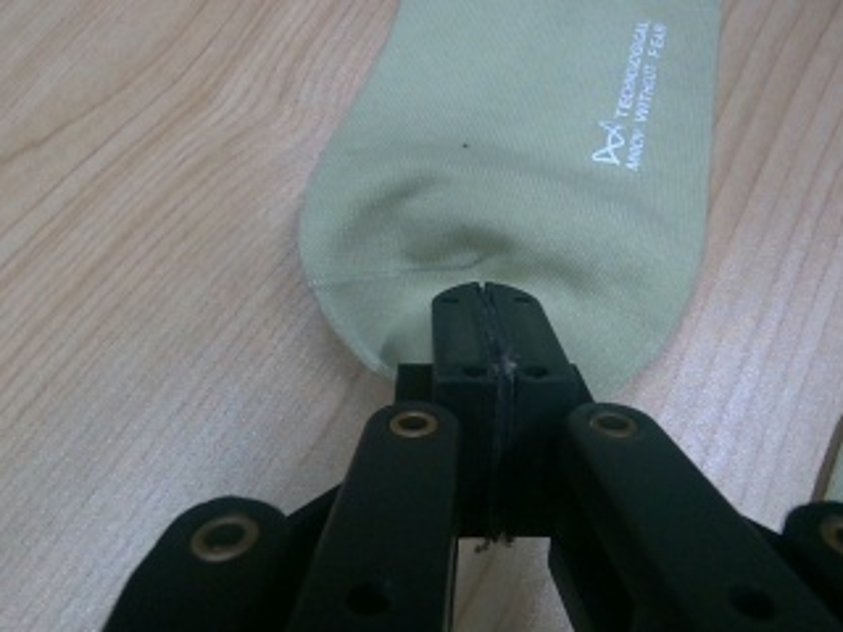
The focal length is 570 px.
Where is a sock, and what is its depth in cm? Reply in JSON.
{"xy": [515, 167], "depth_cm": 10.7}
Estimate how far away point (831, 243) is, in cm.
12.1
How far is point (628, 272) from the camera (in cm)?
10.0
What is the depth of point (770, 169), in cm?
12.7
